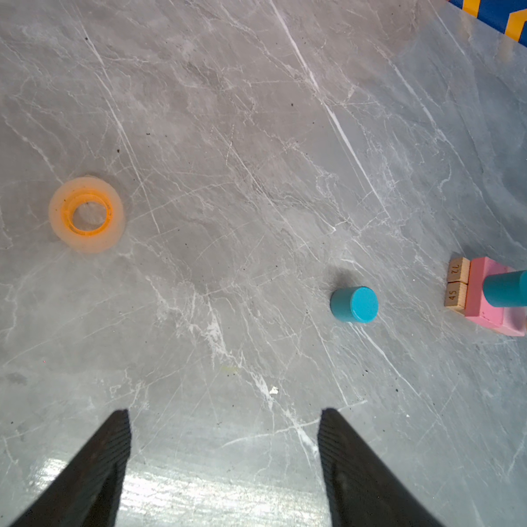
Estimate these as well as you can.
Seen from the gripper's frame, the fingertips reach the tape roll located at (87, 214) by moving 4.2in to the left, 0.4in up and 6.5in forward.
